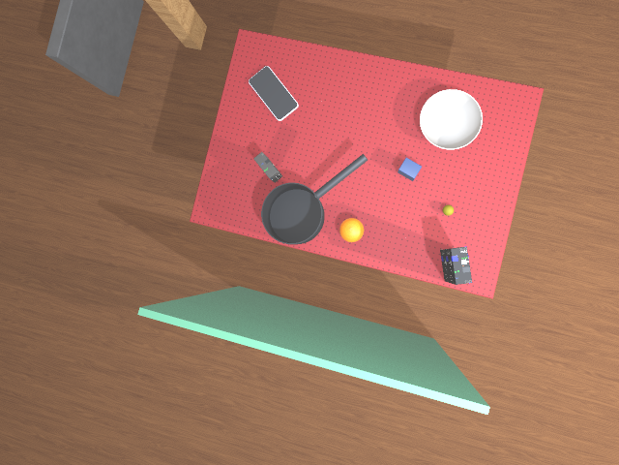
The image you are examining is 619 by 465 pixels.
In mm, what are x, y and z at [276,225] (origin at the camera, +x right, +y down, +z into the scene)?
(-98, -21, 1420)

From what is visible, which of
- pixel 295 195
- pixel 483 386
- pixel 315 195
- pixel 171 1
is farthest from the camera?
pixel 483 386

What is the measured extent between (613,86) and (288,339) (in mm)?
1852

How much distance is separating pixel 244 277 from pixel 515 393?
1317mm

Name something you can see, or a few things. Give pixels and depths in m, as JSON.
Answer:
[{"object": "bowl", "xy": [451, 119], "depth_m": 1.375}, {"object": "box", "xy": [456, 265], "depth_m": 1.182}, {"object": "pot", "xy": [299, 208], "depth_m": 1.415}]

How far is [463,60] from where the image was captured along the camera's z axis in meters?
2.212

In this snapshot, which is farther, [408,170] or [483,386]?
[483,386]

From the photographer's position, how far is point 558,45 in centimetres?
216.4

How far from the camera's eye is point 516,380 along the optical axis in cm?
211.1

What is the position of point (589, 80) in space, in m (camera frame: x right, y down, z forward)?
(1.241, -0.671, 2.140)

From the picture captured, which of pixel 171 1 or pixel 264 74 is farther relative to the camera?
pixel 171 1

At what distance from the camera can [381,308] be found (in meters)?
2.198

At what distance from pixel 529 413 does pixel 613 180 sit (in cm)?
107.5

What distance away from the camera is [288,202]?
141.9cm

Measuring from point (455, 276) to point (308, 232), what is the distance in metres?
0.439

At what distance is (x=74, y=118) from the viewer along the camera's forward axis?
2.431 m

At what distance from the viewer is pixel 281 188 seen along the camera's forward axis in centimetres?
136.3

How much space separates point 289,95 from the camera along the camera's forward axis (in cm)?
143.2
